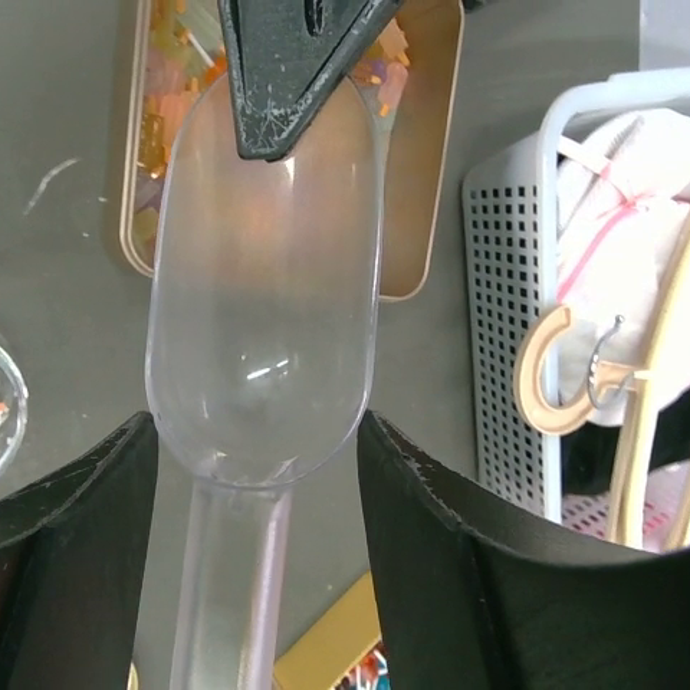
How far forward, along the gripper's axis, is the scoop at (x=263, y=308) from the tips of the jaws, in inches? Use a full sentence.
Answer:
Ignoring sideways offset, the scoop at (x=263, y=308) is ahead of the fingertips along the gripper's pointing direction by 1.0 inches.
